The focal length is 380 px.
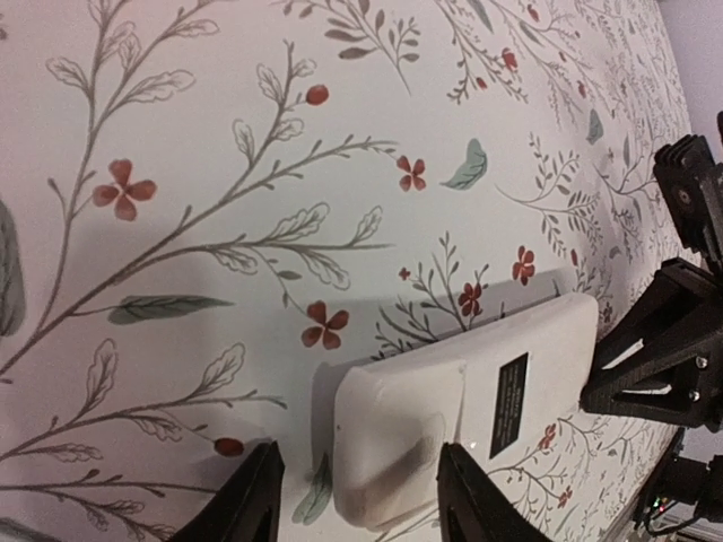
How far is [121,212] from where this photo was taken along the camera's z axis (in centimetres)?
7.6

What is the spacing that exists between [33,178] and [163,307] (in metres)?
0.044

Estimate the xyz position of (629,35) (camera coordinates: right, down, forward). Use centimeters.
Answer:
(27.0, -22.8, 27.0)

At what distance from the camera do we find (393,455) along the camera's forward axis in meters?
0.093

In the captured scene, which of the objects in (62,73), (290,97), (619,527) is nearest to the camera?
(62,73)

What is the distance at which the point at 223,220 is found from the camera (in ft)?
0.292

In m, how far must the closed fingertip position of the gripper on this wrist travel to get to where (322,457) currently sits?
0.016

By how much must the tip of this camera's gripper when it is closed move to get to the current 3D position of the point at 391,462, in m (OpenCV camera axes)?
(0.009, 0.000, 0.000)

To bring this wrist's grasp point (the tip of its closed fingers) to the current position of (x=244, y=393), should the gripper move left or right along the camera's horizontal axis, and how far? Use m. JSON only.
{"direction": "left", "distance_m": 0.029}

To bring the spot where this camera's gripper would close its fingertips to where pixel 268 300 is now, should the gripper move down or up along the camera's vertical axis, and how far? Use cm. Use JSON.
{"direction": "up", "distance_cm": 4.4}

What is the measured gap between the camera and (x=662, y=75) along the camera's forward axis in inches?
13.28

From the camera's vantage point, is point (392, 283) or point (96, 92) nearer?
point (96, 92)

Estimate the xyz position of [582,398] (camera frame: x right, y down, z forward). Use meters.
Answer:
(0.108, 0.064, 0.157)

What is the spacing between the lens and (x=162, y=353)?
0.081 meters

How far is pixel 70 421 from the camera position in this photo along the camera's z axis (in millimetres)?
68

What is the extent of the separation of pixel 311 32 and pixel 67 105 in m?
0.071

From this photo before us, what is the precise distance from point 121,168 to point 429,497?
0.407 ft

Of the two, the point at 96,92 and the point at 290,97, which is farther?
the point at 290,97

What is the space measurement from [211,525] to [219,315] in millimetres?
49

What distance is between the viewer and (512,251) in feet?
0.482

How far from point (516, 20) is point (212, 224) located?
174mm

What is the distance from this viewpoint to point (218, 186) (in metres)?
0.088

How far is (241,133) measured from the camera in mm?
91

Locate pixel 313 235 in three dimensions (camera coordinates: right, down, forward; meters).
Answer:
(-0.012, -0.008, 0.102)

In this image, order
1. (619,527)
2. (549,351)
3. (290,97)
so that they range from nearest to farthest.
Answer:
1. (290,97)
2. (549,351)
3. (619,527)

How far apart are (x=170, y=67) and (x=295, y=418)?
9.8 centimetres

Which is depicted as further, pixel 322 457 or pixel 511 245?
pixel 511 245
